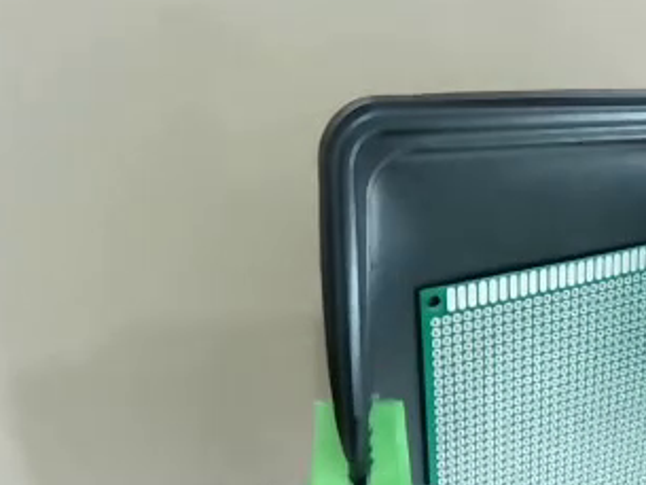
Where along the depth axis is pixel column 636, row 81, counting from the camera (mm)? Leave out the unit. 249
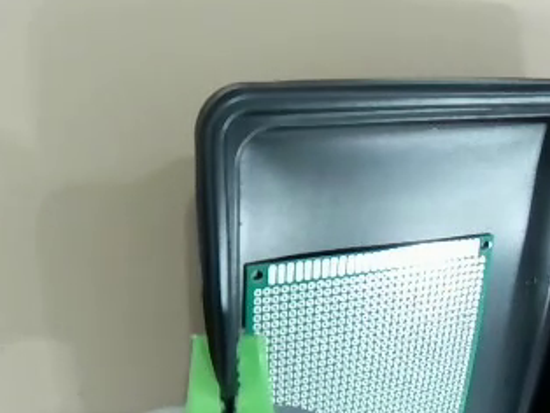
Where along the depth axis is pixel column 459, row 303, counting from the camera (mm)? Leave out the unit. 169
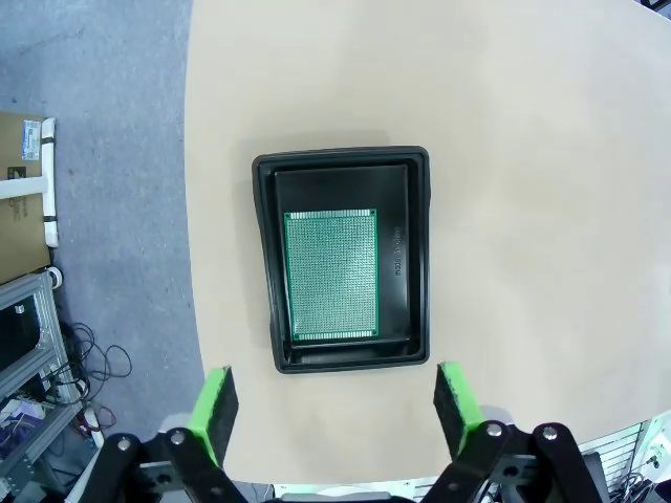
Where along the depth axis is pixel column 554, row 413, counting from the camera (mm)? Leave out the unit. 388
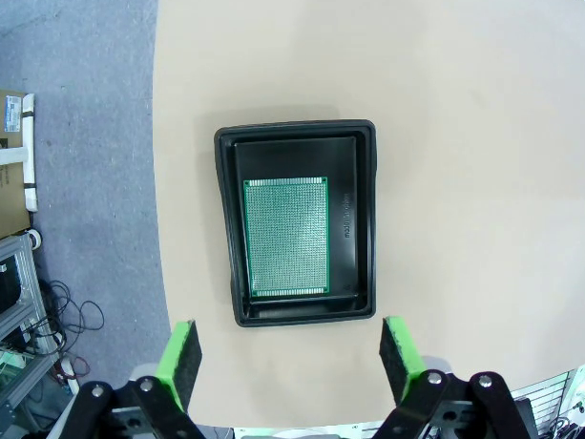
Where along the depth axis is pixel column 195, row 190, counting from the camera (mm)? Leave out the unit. 320
